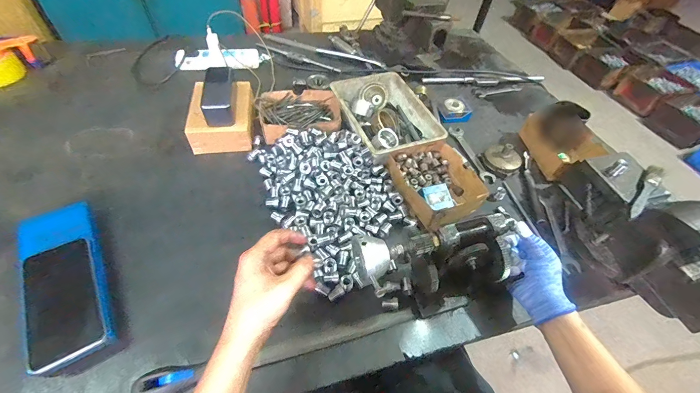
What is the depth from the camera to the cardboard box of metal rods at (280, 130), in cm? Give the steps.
Edges: (259, 120), (339, 104)
Physical span across the line of sight ≈ 18.2 cm
Span in the image = √((339 - 259)² + (120 - 104)²) = 82 px
Focal length ≈ 310 px
Depth = focal length · physical span / span in the image = 310 · 18.2 / 82 = 68.8 cm
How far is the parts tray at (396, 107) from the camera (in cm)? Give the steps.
Edges: (330, 84), (447, 136)
Physical span across the line of sight ≈ 28.4 cm
Span in the image = √((447 - 330)² + (136 - 84)²) = 128 px
Depth = focal length · physical span / span in the image = 310 · 28.4 / 128 = 68.8 cm
